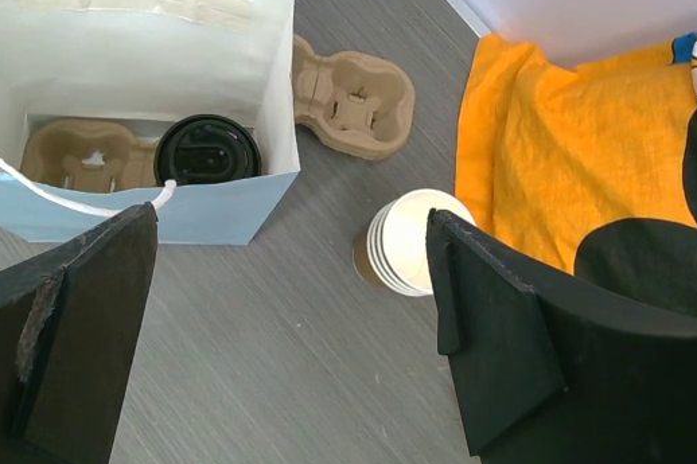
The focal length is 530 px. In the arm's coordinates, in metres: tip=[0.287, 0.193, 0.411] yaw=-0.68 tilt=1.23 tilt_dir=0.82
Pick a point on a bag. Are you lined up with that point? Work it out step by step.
Bag: pixel (35, 36)
Where the gripper would land, going straight down: (208, 309)
Gap right in the picture ≈ -0.143 m
Gap up in the picture ≈ 0.169 m
Picture right, in the arm's axes = (cos(yaw), sin(yaw)) = (cos(-0.68), sin(-0.68)) = (0.778, -0.629)
Picture up, in the arm's axes = (-sin(yaw), cos(yaw)) = (0.629, 0.778)
Move = gap right * picture right + gap up * picture up = -0.143 * (0.778, -0.629) + 0.169 * (0.629, 0.778) = (-0.005, 0.221) m
New position = tip + move = (0.287, 0.193) + (-0.005, 0.221) = (0.282, 0.414) m
Length of the move = sqrt((-0.005)^2 + 0.221^2) = 0.221 m
Lined up (within 0.02 m)? 0.221 >= 0.02, so no
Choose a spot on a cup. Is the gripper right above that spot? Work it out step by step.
Cup: pixel (392, 261)
Where the gripper would land, going straight down: (208, 309)
Gap right in the picture ≈ 0.139 m
Gap up in the picture ≈ 0.033 m
Picture right, in the arm's axes = (cos(yaw), sin(yaw)) = (cos(-0.68), sin(-0.68)) = (0.778, -0.629)
Picture up, in the arm's axes = (-sin(yaw), cos(yaw)) = (0.629, 0.778)
Move = gap right * picture right + gap up * picture up = 0.139 * (0.778, -0.629) + 0.033 * (0.629, 0.778) = (0.129, -0.062) m
New position = tip + move = (0.287, 0.193) + (0.129, -0.062) = (0.416, 0.131) m
Length of the move = sqrt(0.129^2 + (-0.062)^2) = 0.143 m
Lined up (within 0.02 m)? 0.143 >= 0.02, so no
